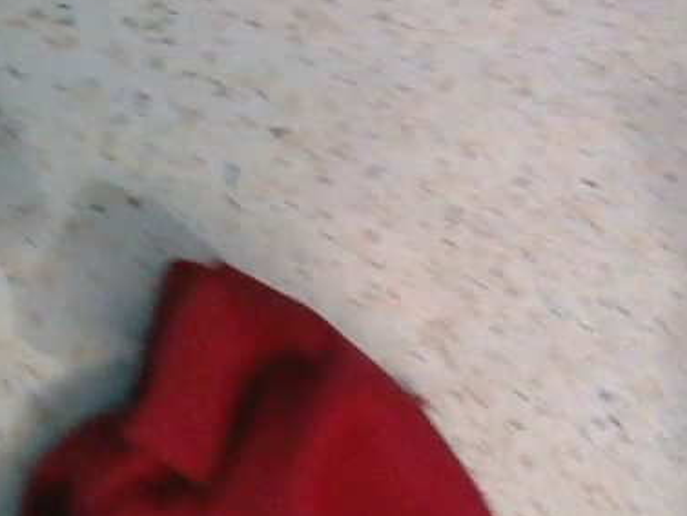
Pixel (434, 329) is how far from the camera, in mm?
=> 204 millimetres
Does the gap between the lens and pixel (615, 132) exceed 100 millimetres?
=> yes
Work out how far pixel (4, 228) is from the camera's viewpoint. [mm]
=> 157 millimetres
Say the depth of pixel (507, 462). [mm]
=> 208 millimetres
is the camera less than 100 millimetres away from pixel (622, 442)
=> no
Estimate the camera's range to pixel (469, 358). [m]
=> 0.208 metres
